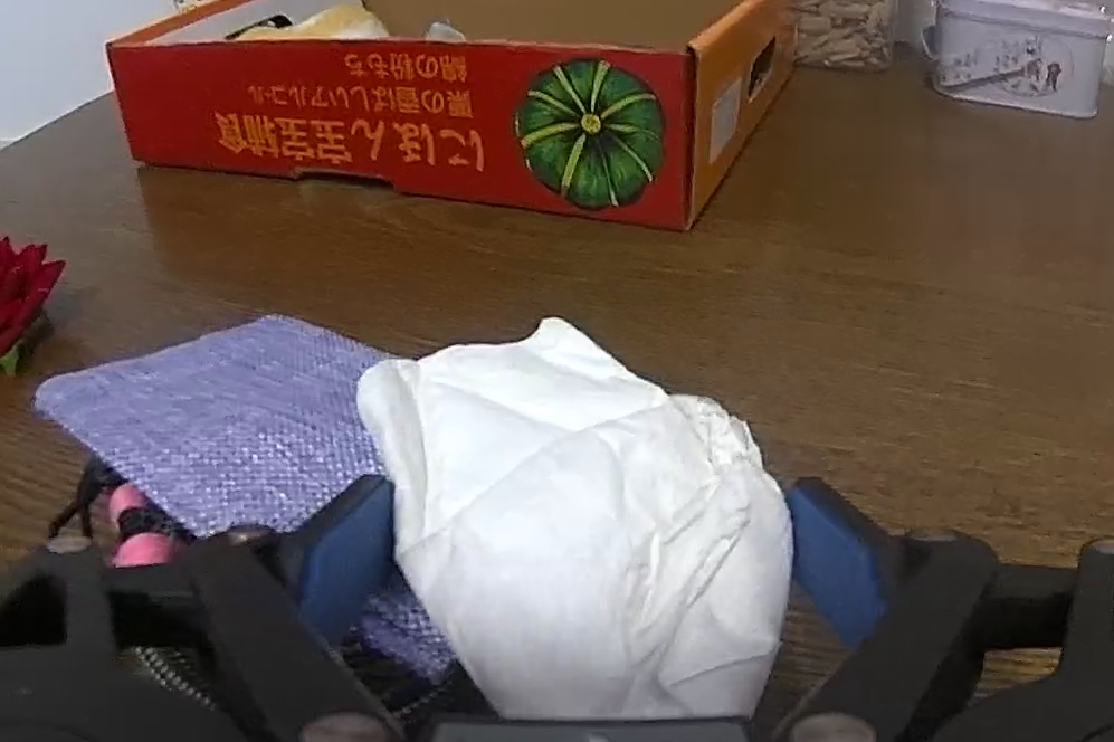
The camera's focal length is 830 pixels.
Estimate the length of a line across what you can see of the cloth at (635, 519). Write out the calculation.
Real size ≈ 6.1 cm
Opposite edges: (405, 576), (779, 485)
Size in pixels = √((779 - 405)² + (576 - 485)²) = 385 px
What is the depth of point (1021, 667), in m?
0.135
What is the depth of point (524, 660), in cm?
11.0
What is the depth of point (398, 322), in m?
0.268
